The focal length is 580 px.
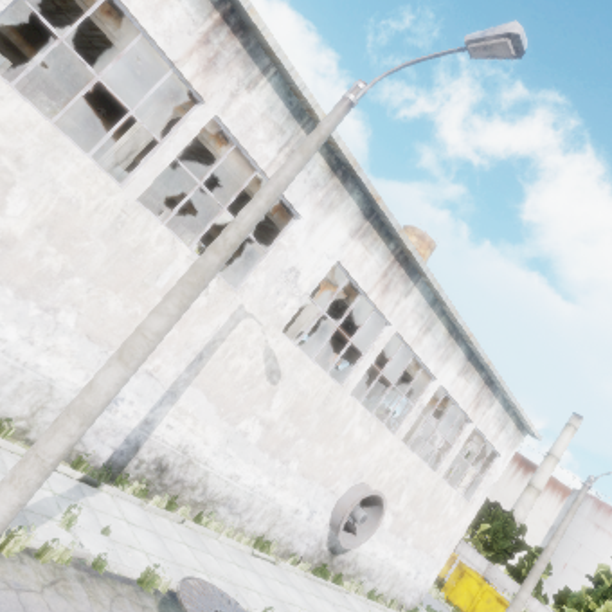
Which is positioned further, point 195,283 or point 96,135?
point 96,135

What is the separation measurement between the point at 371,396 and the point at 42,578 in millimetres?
35570

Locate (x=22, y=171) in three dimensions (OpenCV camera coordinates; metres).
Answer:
(-5.31, -2.57, 10.89)

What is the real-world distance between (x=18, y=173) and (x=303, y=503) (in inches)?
530

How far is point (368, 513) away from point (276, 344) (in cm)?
915

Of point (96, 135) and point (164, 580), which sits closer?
point (164, 580)

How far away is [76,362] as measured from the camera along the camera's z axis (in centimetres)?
1298

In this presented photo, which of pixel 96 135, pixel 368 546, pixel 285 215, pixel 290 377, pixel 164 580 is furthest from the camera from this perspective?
pixel 96 135

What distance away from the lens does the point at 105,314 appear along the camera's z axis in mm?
12956

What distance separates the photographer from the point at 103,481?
537 inches

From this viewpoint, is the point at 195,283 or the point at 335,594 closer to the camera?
the point at 195,283

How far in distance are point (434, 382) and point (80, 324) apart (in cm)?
1363

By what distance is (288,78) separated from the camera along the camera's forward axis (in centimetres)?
1316

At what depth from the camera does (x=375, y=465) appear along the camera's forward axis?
2133cm

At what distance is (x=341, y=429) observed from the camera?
764 inches

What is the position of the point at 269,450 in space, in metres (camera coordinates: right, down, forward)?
(-1.05, 4.19, 17.68)

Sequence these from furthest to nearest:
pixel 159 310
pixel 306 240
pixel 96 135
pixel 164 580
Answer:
pixel 96 135 > pixel 306 240 > pixel 164 580 > pixel 159 310

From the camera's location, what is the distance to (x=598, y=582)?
143ft

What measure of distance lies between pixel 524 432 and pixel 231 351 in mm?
18540

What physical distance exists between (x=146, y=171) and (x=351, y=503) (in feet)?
44.1

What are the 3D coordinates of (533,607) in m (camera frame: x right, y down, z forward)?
(16.57, 21.54, 43.38)

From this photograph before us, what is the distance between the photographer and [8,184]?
10.8 m

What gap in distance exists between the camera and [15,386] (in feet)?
40.6
